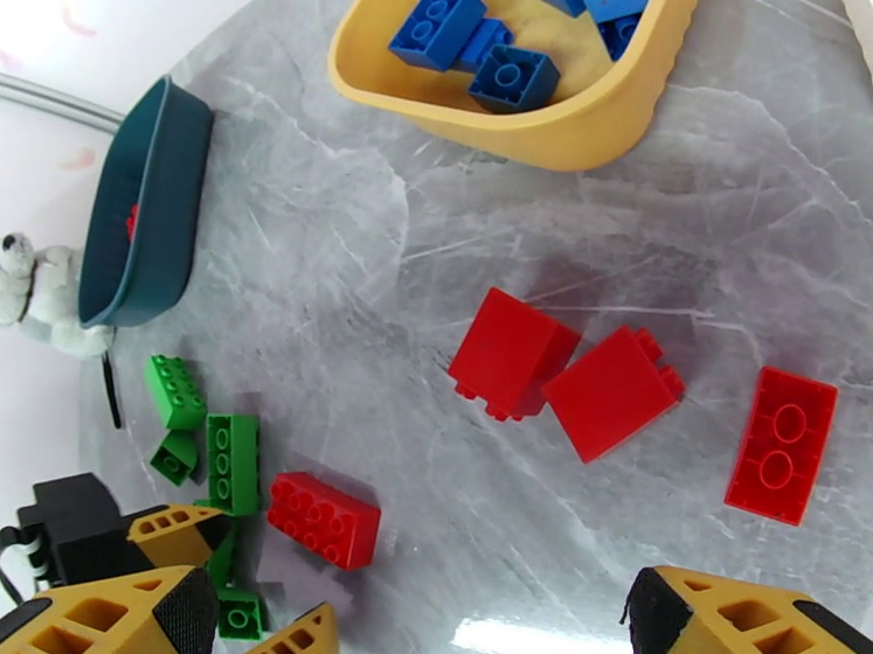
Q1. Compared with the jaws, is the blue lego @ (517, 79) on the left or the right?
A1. Right.

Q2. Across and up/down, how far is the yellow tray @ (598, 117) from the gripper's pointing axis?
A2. Right: 0.060 meters / up: 0.091 meters.

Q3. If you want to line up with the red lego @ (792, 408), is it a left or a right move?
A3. Right.

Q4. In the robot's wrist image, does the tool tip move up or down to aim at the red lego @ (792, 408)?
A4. Up.

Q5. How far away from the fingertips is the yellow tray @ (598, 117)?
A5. Roughly 0.155 meters.

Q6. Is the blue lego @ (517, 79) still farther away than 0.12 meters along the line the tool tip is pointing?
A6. Yes.

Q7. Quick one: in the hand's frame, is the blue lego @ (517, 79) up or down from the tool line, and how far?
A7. Up: 0.108 meters.

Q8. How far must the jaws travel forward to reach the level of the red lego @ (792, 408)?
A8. Roughly 0.046 meters.

